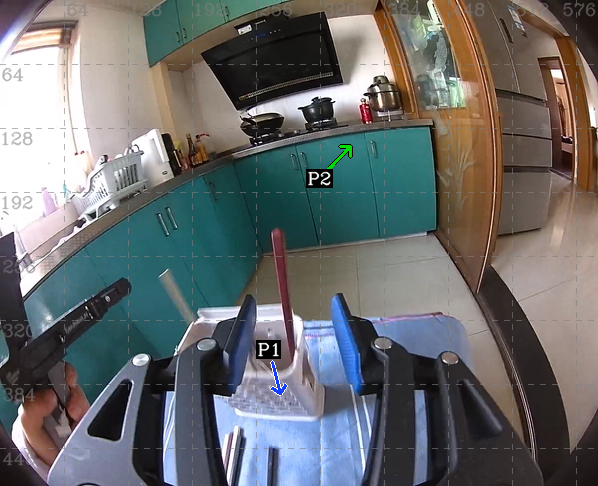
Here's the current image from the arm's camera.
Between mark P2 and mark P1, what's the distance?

Around 1.31 metres.

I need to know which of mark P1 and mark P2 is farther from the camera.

Mark P2.

